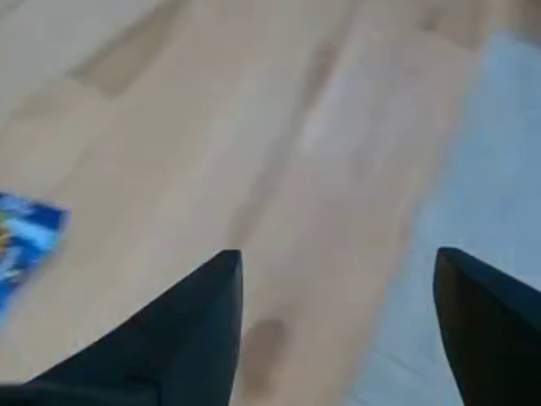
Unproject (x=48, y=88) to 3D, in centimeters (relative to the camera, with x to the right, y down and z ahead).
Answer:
(-11.3, -5.8, 27.1)

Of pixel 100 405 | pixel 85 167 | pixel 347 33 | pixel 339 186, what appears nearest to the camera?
pixel 100 405

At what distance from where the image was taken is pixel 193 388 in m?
0.074

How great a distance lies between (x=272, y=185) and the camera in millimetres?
269

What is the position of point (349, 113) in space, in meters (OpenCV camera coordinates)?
(0.047, -0.053, 0.309)

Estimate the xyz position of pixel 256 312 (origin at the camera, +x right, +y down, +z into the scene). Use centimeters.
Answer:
(-0.6, 4.7, 23.2)

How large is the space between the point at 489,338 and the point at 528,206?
0.250 m

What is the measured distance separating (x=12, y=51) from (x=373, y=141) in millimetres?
202

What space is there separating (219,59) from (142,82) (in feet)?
0.161

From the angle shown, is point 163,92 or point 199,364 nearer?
point 199,364

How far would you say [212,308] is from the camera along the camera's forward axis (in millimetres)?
82

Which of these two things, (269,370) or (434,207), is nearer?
(269,370)

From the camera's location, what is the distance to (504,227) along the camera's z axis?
0.287 m

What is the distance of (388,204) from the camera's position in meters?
0.278

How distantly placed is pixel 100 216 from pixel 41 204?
0.083 ft

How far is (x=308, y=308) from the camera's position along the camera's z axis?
23.7 centimetres

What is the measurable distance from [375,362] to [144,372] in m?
0.185

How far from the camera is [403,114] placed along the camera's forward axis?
1.042 ft

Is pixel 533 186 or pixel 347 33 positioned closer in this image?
pixel 533 186

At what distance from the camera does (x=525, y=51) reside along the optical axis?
0.382 metres

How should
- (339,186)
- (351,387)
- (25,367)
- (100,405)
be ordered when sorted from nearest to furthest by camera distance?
(100,405), (25,367), (351,387), (339,186)

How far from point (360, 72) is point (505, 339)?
10.92 inches

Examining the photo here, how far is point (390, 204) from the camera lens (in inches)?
10.96
